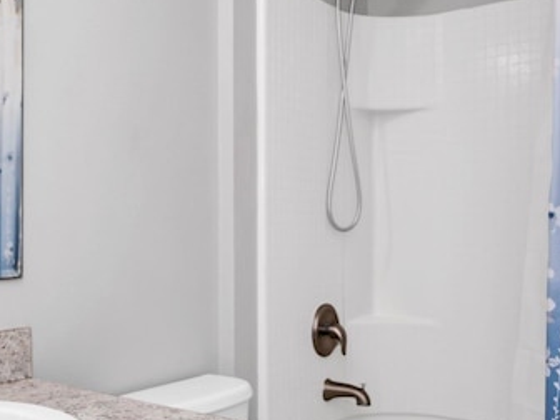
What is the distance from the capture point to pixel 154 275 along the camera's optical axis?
1.85 meters

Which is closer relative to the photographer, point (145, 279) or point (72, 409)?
point (72, 409)

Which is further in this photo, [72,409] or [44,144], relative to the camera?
[44,144]

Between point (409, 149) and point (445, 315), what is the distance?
64cm

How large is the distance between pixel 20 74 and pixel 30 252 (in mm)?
377

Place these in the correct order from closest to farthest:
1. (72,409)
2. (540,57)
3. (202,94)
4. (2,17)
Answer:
(72,409), (2,17), (202,94), (540,57)

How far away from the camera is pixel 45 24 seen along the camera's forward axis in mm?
1548

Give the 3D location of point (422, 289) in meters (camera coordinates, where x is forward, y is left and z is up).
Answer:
(2.79, -0.53, -0.30)

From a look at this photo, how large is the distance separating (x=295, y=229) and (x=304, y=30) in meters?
0.64

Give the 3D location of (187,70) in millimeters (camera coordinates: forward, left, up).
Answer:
(1978, 255, 381)

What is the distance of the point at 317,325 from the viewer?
241cm

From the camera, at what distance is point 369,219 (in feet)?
9.32

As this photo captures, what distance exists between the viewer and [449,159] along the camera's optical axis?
2766 millimetres

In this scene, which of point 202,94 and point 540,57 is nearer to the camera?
point 202,94

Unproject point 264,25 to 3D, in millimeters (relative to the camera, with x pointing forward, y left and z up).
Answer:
(2165, 50, 546)

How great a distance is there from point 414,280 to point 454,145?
1.72 feet

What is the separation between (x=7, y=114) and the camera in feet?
4.74

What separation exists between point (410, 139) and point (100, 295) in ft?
5.06

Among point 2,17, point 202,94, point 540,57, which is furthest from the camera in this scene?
point 540,57

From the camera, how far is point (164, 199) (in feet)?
6.17

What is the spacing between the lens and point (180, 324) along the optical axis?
6.35ft

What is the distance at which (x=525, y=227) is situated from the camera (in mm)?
2609

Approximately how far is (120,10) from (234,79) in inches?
17.0
